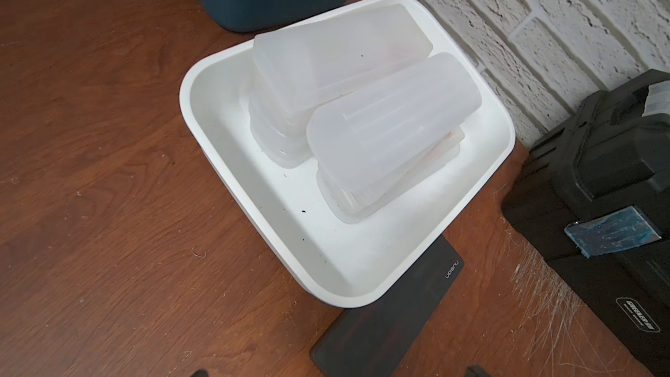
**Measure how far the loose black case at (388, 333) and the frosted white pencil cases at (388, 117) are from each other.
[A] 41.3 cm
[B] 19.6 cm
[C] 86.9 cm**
B

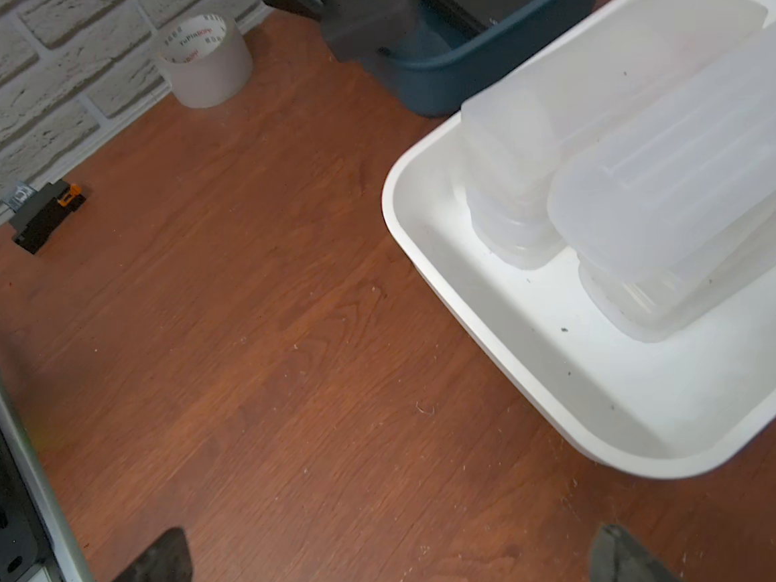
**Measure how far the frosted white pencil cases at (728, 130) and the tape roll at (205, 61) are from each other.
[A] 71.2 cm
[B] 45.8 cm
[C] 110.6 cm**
B

